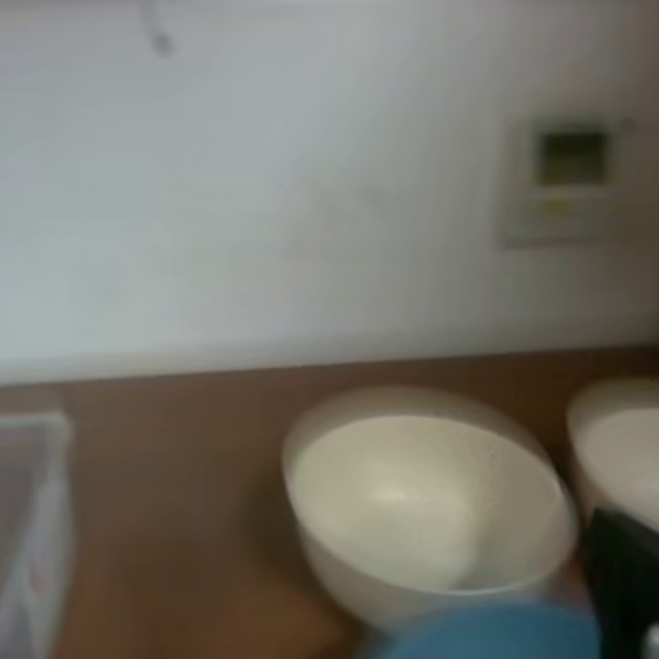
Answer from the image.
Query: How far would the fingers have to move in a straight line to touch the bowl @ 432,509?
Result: About 38.5 centimetres.
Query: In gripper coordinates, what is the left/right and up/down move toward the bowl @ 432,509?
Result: Right: 12.2 centimetres; down: 23.8 centimetres.
